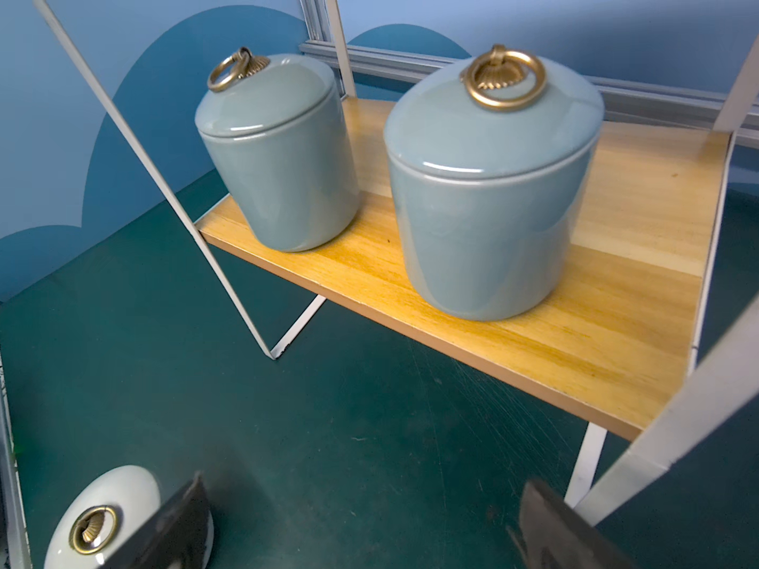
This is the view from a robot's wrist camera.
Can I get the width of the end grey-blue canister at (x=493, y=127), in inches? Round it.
To grasp the end grey-blue canister at (x=493, y=127), the gripper must open about 3 inches.

